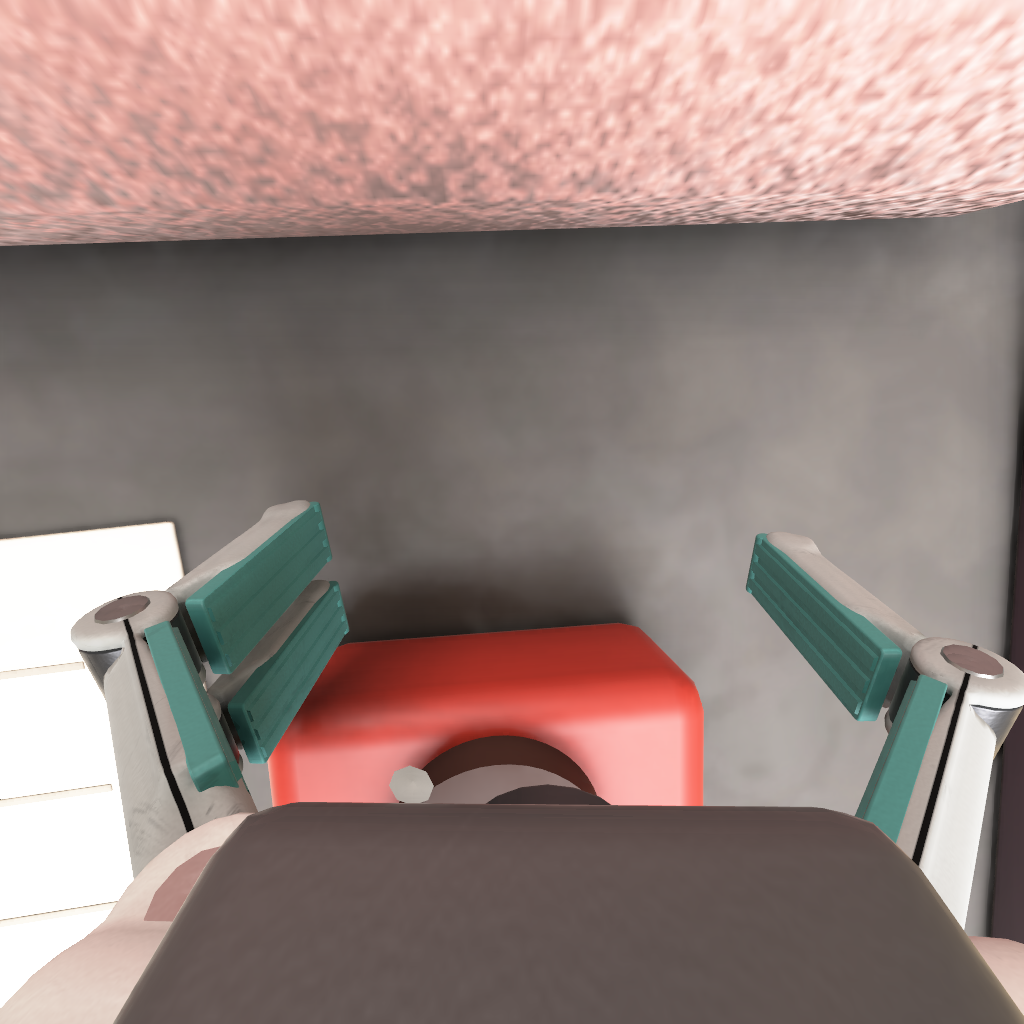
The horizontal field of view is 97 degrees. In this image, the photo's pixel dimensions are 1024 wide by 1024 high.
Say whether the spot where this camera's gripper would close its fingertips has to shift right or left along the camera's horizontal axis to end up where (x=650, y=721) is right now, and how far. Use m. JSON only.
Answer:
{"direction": "right", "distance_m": 0.032}

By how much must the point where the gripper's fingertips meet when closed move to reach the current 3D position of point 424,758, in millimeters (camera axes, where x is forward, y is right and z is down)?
(-8, -32, 52)

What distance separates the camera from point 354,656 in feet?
0.51

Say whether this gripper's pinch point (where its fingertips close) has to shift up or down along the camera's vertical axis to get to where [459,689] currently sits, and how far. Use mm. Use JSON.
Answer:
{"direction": "down", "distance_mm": 37}

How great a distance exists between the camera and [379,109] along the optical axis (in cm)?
8.2

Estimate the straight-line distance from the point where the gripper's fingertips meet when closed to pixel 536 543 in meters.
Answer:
0.05

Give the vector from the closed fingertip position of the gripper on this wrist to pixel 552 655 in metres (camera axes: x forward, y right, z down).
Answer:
(0.018, 0.006, 0.032)

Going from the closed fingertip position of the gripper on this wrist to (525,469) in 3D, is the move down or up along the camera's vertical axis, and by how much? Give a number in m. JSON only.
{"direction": "up", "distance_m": 0.032}

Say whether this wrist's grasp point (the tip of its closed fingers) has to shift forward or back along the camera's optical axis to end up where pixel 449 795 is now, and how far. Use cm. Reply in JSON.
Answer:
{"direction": "back", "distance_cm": 2.1}

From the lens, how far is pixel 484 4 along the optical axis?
6.9 centimetres

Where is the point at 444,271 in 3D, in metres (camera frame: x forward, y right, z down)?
(0.166, -0.025, -0.089)

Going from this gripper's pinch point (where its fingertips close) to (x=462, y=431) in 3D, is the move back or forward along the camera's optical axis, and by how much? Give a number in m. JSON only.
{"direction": "forward", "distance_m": 0.041}

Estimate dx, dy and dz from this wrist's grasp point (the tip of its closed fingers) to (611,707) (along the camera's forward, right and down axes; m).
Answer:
(-0.004, 0.021, 0.040)

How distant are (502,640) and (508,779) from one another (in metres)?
0.06

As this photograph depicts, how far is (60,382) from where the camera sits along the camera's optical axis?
160 millimetres

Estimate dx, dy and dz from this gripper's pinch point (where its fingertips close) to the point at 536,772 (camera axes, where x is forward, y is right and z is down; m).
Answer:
(-0.019, -0.001, 0.050)

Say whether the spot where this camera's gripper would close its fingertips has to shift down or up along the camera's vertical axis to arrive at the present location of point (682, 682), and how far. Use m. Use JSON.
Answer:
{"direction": "down", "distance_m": 0.035}

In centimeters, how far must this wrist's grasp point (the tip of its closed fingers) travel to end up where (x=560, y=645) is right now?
4.2

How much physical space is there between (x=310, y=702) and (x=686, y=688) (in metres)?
0.11
